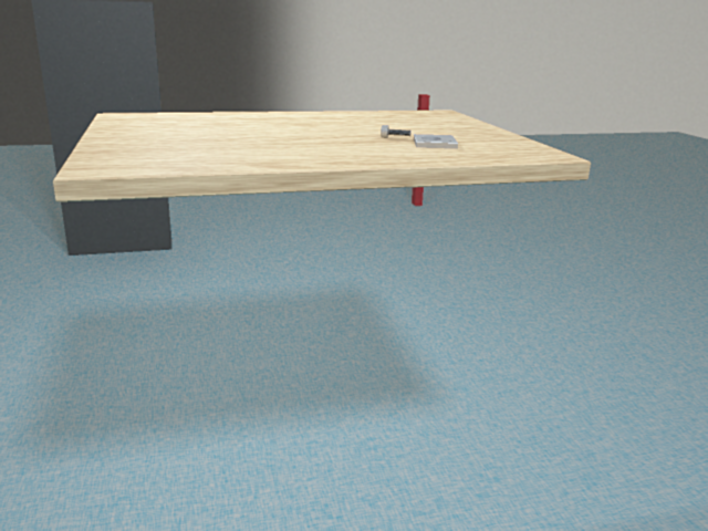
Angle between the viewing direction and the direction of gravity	68 degrees
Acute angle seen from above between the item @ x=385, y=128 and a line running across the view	13 degrees
